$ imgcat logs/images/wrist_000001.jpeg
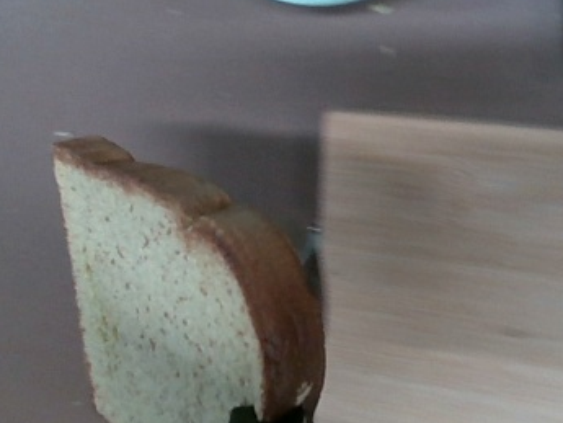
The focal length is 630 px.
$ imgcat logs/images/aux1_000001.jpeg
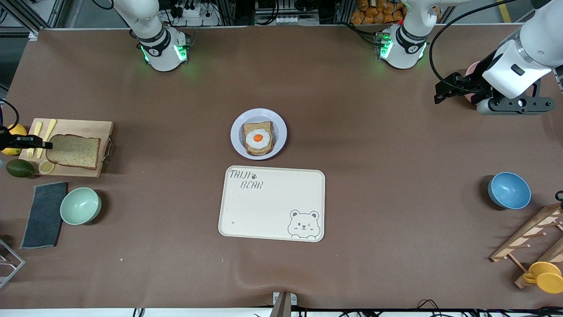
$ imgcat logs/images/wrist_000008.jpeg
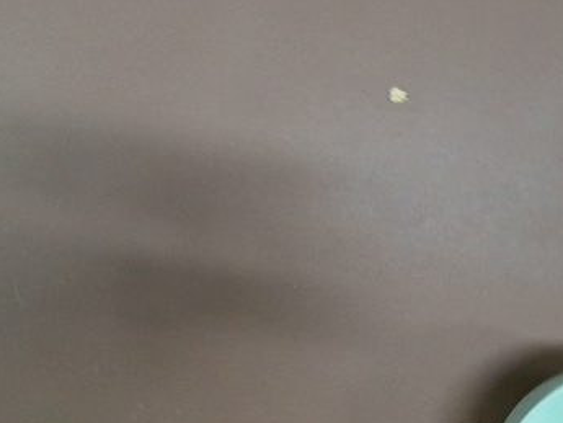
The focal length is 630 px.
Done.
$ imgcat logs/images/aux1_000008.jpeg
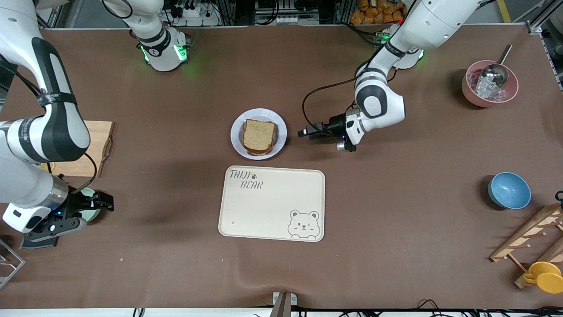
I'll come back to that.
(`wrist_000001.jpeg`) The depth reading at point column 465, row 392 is 344 millimeters.
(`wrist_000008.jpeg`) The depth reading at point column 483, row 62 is 360 millimeters.
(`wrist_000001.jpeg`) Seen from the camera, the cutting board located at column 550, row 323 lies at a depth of 315 millimeters.
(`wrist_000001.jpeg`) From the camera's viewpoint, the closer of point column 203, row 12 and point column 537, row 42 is point column 537, row 42.
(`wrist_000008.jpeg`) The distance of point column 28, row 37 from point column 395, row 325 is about 273 millimeters.
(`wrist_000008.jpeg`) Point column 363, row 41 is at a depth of 363 millimeters.
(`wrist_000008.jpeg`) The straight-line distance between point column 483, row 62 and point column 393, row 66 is 52 millimeters.
